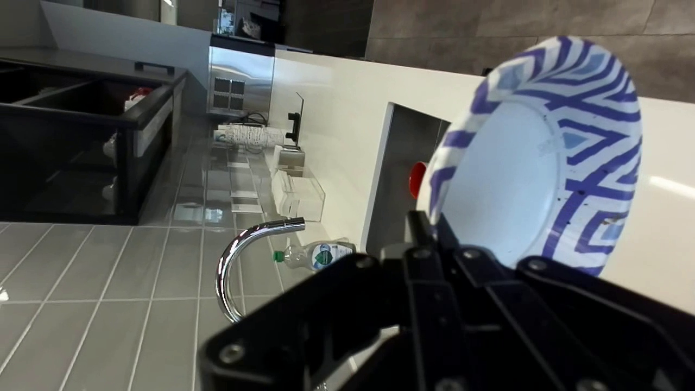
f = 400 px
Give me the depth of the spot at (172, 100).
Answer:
204.3 cm, roughly.
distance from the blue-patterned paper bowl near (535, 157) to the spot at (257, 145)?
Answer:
Around 211.7 cm, point to point.
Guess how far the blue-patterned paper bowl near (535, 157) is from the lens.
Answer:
Close to 20.0 cm.
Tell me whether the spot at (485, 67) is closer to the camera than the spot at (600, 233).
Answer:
No
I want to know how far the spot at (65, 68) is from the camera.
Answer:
The spot at (65, 68) sits about 187.4 cm away.
